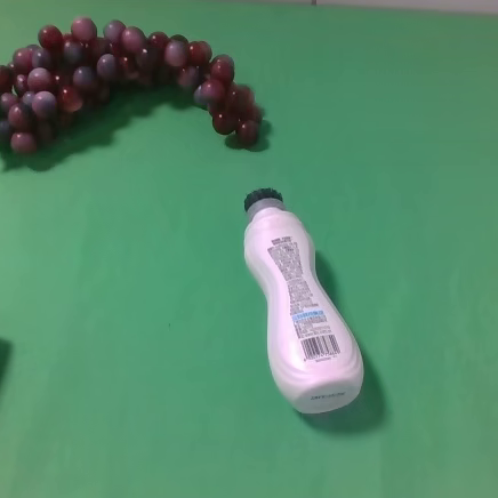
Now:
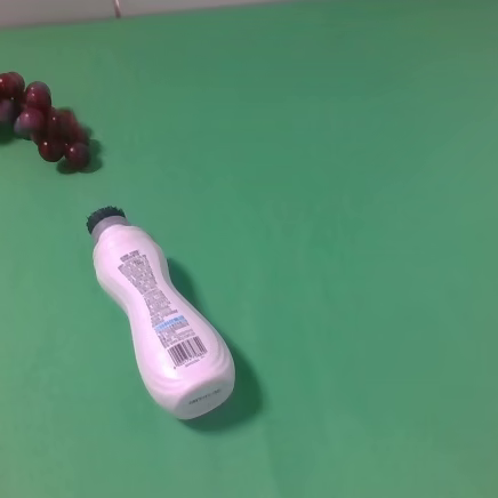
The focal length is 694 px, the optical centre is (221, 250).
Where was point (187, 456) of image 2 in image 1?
[298, 449]
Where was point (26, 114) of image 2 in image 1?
[208, 85]
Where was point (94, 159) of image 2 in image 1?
[262, 139]
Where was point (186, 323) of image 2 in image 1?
[324, 319]
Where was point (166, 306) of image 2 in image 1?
[307, 298]
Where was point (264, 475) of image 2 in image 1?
[372, 489]
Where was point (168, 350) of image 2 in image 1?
[301, 341]
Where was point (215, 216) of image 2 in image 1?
[371, 219]
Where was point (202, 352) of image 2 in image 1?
[335, 351]
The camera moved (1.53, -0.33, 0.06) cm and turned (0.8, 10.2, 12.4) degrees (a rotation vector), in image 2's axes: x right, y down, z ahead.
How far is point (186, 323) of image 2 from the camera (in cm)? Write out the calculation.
In image 1: (324, 319)
Lens distortion: small
Corrected for the turn = (324, 319) rotated by (-0.8, -10.2, -12.4) degrees = (214, 318)
Disparity in x = 214 - 186 = 28 px
Pixels from centre = 214 - 221 = -7 px
Depth = (focal length * move right - pixels from centre * move ahead) / disparity = (694 * 1.53 - (-7) * 0.06) / 28 = (1061.82 - (-0.42)) / 28 = 1062.24 / 28 = 37.9 cm
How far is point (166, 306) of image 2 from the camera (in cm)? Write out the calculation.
In image 1: (307, 298)
Lens distortion: small
Corrected for the turn = (307, 298) rotated by (-0.8, -10.2, -12.4) degrees = (193, 301)
Disparity in x = 193 - 166 = 27 px
Pixels from centre = 193 - 221 = -28 px
Depth = (focal length * move right - pixels from centre * move ahead) / disparity = (694 * 1.53 - (-28) * 0.06) / 27 = (1061.82 - (-1.68)) / 27 = 1063.5 / 27 = 39.4 cm
